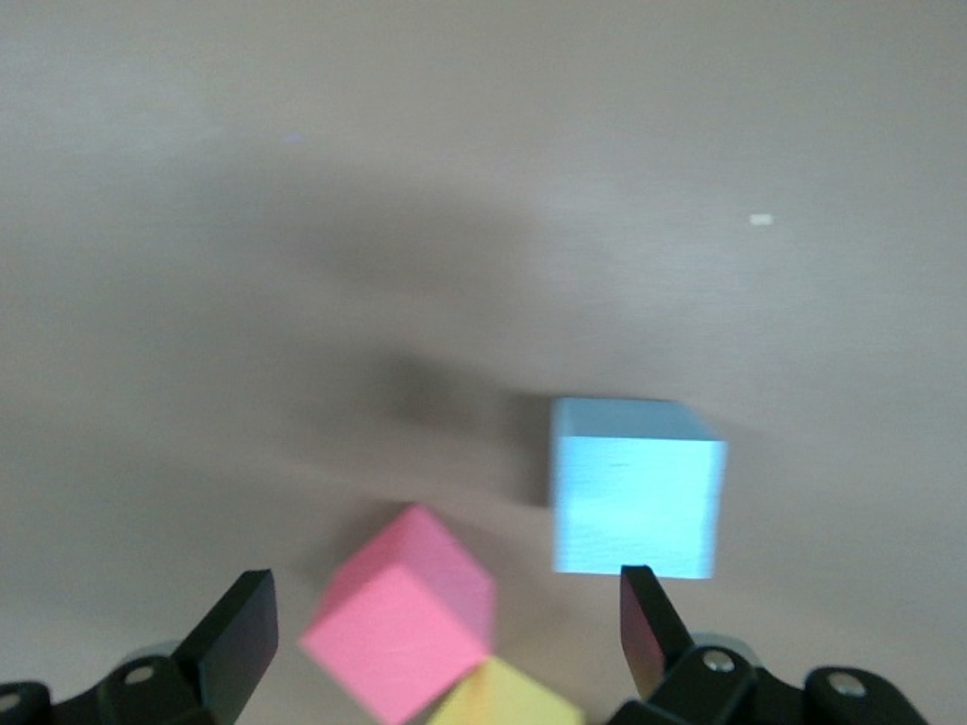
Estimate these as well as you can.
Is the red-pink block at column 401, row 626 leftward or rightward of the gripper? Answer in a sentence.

The side of the gripper that the red-pink block at column 401, row 626 is on is the left.

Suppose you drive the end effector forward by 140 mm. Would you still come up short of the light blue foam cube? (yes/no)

No

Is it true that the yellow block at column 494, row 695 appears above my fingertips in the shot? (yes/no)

No.

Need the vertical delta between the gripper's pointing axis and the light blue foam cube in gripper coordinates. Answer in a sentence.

According to the wrist camera, the light blue foam cube sits relative to the claw's center line at 12 mm up.

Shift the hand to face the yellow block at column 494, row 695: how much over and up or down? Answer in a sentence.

Getting the TCP in line with the yellow block at column 494, row 695 takes 16 mm to the right and 126 mm down.

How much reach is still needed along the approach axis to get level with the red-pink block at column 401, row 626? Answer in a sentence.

The approach depth from the fingertips to the red-pink block at column 401, row 626 is about 79 mm.

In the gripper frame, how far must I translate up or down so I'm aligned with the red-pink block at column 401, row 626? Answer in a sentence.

On the wrist cam picture, the red-pink block at column 401, row 626 is away from where the fingers aim, vertically, by 62 mm down.

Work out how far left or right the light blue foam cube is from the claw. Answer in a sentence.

Measured sideways from the fingers, the position of the light blue foam cube is 70 mm to the right.

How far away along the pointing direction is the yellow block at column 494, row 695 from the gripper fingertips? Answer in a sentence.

Looking down the gripper's axis, the fingertips are behind the yellow block at column 494, row 695 by 123 mm.

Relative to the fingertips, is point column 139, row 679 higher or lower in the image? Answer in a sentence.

In the image, point column 139, row 679 appears lower than the fingertips.

